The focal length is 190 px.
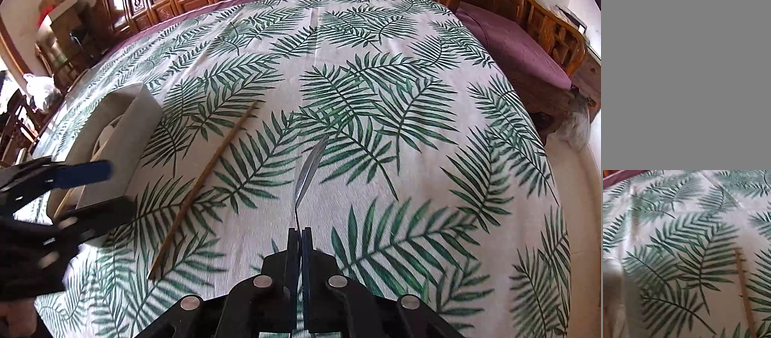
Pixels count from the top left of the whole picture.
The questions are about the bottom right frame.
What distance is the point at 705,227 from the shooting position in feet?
0.949

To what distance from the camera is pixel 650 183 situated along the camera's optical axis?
46.1 cm

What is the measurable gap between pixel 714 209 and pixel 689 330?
0.702 ft

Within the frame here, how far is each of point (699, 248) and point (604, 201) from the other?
0.344m

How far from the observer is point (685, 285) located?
22.3 centimetres

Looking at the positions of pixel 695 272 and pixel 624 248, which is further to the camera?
pixel 624 248

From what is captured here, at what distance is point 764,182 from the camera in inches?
14.84

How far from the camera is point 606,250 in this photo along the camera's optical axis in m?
0.308

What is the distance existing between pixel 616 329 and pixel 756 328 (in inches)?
6.27

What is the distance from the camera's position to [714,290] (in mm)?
210

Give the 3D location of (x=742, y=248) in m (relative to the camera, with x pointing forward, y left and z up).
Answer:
(0.246, -0.074, 0.009)

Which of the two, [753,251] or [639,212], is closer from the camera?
[753,251]

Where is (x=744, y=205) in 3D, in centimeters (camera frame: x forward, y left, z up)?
(31.8, -9.6, 9.0)

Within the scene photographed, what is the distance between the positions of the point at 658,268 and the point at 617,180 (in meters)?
0.824

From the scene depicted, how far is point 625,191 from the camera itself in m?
0.461

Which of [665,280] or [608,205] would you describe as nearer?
[665,280]

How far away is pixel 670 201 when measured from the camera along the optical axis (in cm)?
36.5
